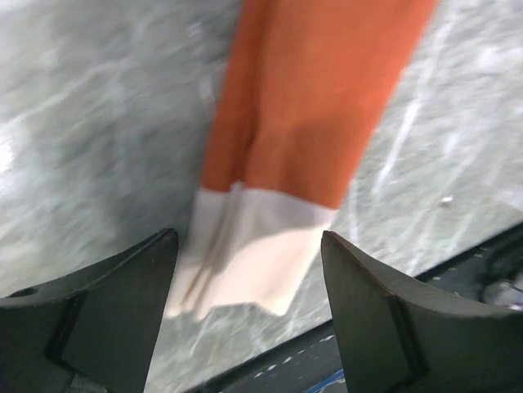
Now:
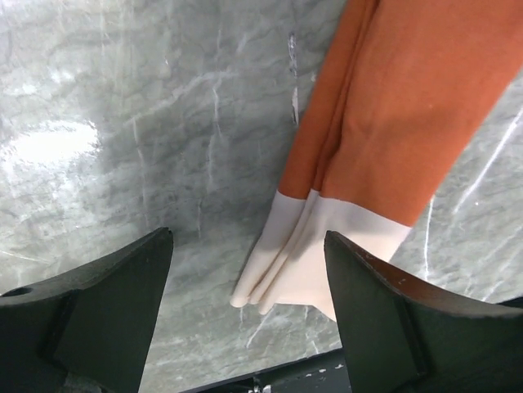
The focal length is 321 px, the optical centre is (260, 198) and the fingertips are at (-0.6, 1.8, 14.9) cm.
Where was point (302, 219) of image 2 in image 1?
[228, 213]
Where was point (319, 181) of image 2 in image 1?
[241, 172]
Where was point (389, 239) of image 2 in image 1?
[317, 224]
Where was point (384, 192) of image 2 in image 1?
[306, 179]
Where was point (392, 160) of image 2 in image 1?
[309, 147]
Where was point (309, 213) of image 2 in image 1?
[234, 206]
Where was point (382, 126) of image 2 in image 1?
[294, 115]
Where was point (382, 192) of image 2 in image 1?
[305, 179]
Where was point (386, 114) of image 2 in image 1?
[297, 103]
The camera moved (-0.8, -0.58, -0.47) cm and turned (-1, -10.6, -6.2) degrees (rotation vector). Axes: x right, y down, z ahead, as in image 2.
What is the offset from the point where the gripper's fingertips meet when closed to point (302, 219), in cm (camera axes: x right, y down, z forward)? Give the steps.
Same point in image 1: (228, 213)
Lens distortion: small
With the camera's turn undone = (228, 213) rotated by (1, 10.6, 6.2) degrees = (286, 207)
Parallax in x = 286 - 302 = -16 px
Pixels from centre = 286 - 260 = 26 px
Depth = (focal length · move right - pixels from centre · move ahead) / parallax = (321 · (-0.8) - 26 · (-0.47)) / (-16) = (-256.8 - (-12.22)) / (-16) = -244.58 / (-16) = 15.3 cm
Right of the camera = (x - centre x) · depth / focal length = (302 - 260) · 15.3 / 321 = 2.0 cm
Down from the camera = (y - centre y) · depth / focal length = (219 - 198) · 15.3 / 321 = 1.0 cm
Offset = (right, down, depth) - fingertips = (2.0, 1.0, 15.3) - (-0.6, 1.8, 14.9) = (2.6, -0.8, 0.4) cm
Would the fingertips close on that exact spot? maybe
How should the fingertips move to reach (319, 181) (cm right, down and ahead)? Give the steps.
Same point in image 1: (241, 172)
Lens distortion: small
With the camera's turn undone = (241, 172) rotated by (1, 10.6, 6.2) degrees = (304, 167)
Parallax in x = 304 - 319 = -15 px
Pixels from centre = 304 - 260 = 44 px
Depth = (focal length · move right - pixels from centre · move ahead) / parallax = (321 · (-0.8) - 44 · (-0.47)) / (-15) = (-256.8 - (-20.68)) / (-15) = -236.12 / (-15) = 15.7 cm
Right of the camera = (x - centre x) · depth / focal length = (319 - 260) · 15.7 / 321 = 2.9 cm
Down from the camera = (y - centre y) · depth / focal length = (181 - 198) · 15.7 / 321 = -0.8 cm
Offset = (right, down, depth) - fingertips = (2.9, -0.8, 15.7) - (-0.6, 1.8, 14.9) = (3.5, -2.6, 0.8) cm
Would the fingertips close on that exact spot? no
